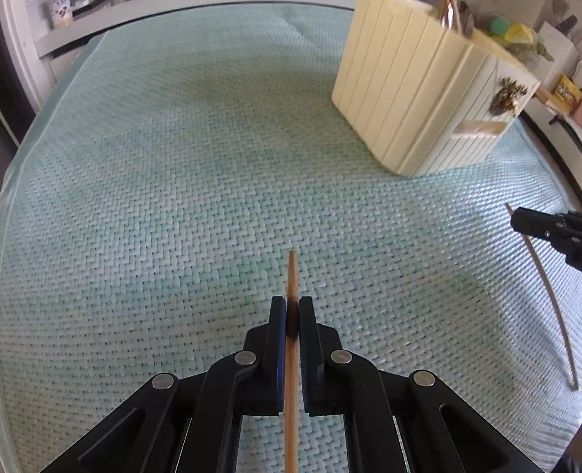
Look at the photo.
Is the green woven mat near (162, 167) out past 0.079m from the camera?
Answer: yes
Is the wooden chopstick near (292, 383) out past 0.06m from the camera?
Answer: yes
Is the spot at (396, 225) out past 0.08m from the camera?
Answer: yes
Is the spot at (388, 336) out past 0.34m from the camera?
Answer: no
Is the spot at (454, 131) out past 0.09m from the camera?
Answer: yes
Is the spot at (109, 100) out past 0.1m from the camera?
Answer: yes
